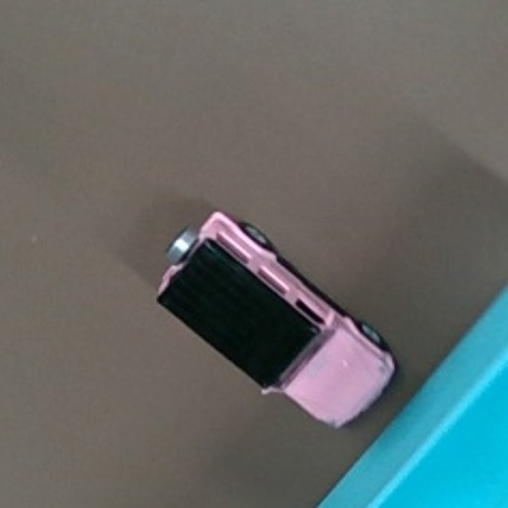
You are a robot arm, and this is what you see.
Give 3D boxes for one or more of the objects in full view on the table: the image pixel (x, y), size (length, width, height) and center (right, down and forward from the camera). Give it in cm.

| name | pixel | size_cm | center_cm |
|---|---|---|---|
| pink toy car | [226, 279] | [12.6, 5.3, 4.3] | [1.3, 3.3, 42.3] |

